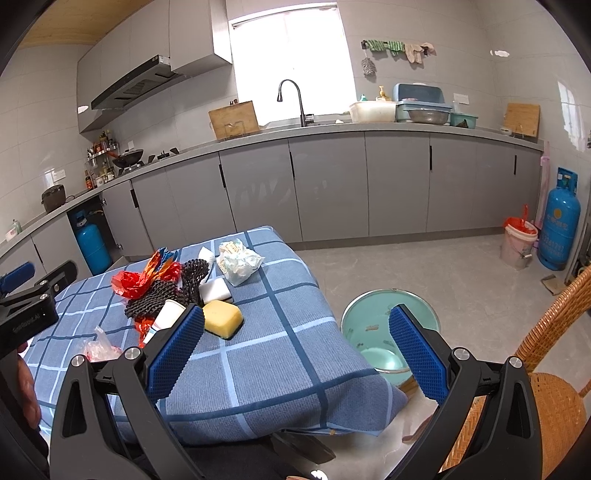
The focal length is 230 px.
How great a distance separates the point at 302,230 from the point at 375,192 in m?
0.51

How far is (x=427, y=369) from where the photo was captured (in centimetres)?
6.8

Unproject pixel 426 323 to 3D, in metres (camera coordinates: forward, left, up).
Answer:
(0.424, -0.289, -0.179)

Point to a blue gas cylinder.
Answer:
[560, 223]

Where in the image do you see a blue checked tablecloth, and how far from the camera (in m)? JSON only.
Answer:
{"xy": [281, 351], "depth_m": 0.290}

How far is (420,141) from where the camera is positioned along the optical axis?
1.07 meters

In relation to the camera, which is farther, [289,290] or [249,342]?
[289,290]

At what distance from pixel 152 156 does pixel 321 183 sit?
136.0cm

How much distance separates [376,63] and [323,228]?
1.39 m

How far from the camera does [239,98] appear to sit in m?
1.56

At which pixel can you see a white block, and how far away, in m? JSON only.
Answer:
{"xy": [215, 290], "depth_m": 0.401}

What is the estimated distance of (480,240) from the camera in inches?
49.65

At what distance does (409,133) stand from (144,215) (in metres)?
1.91

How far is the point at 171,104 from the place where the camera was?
1.57 meters

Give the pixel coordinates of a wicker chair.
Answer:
(559, 406)

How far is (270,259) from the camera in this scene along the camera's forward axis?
0.52m

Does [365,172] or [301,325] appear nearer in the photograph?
[301,325]

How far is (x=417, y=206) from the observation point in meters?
1.26

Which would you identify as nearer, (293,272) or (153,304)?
(153,304)

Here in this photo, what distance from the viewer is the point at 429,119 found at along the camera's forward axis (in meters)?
1.07

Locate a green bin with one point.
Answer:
(384, 331)

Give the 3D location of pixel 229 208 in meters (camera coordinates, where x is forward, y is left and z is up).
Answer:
(1.402, 0.420, 0.218)

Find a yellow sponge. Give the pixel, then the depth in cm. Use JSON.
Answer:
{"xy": [223, 318], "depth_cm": 32.5}
